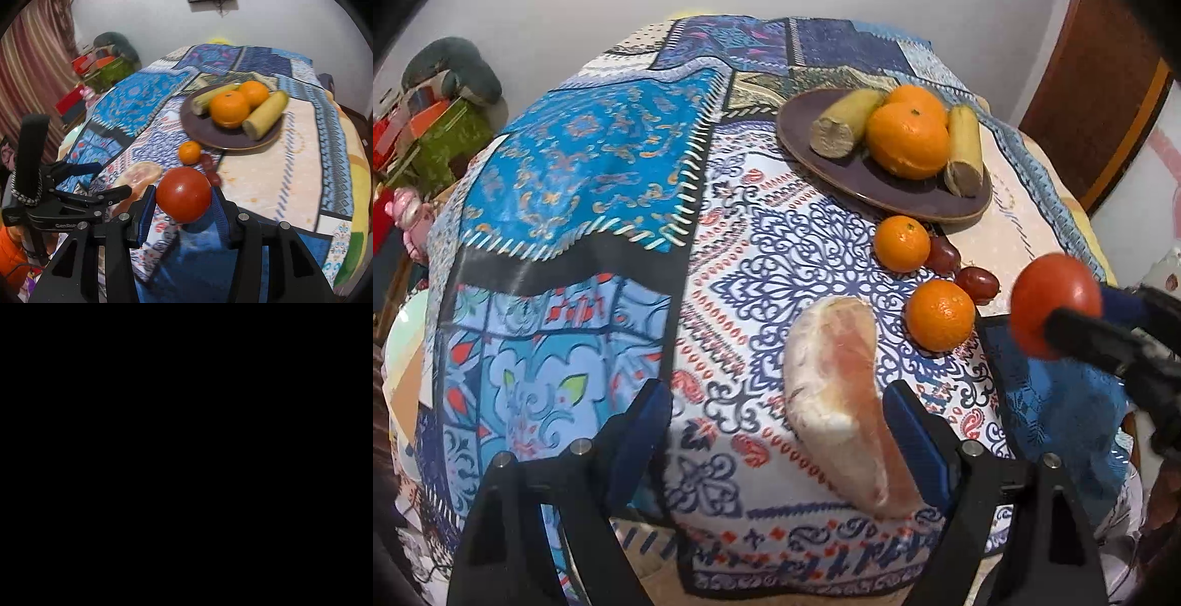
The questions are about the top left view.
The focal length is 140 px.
Input: Would a 2 centimetres slot accommodate the red tomato @ (183,194) widthwise?
Output: nope
Input: Please report the distance between the lens and the red tomato @ (183,194).
Output: ~10.5 centimetres
Input: Depth to the stuffed toy @ (89,93), please.
Output: ~75.3 centimetres
